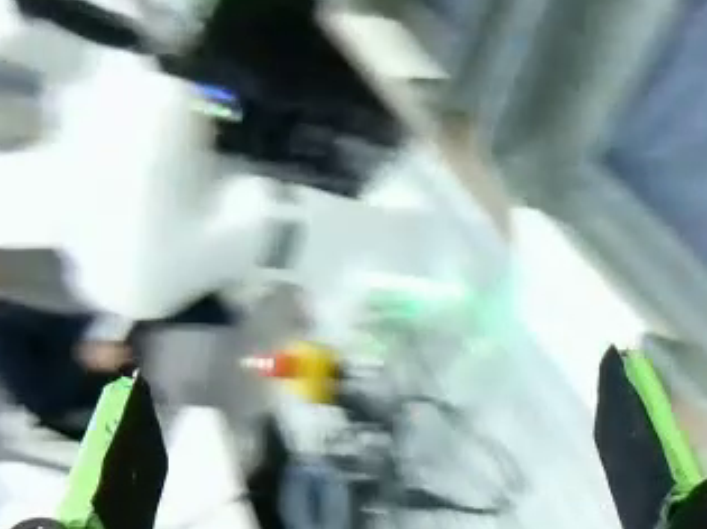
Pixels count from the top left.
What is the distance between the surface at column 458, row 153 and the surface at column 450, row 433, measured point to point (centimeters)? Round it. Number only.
32
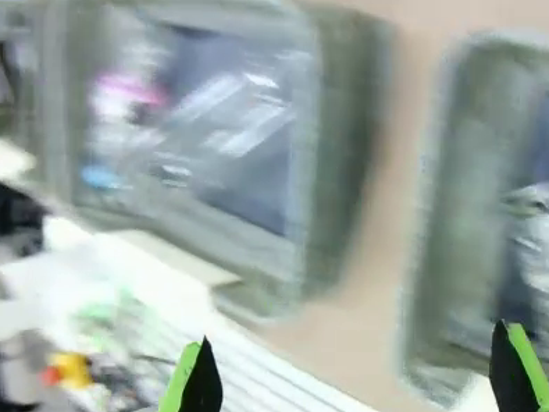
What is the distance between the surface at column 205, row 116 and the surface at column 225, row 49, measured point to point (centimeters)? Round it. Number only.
6
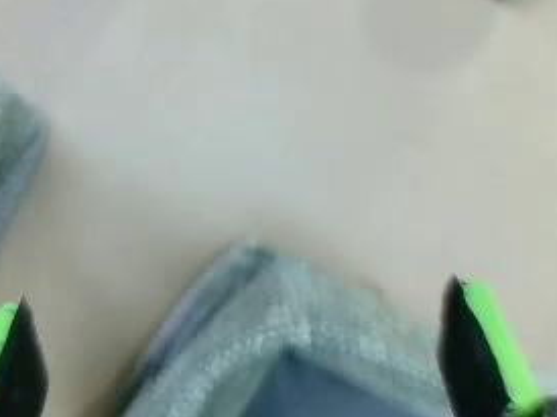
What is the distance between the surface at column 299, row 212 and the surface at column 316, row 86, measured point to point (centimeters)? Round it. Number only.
5
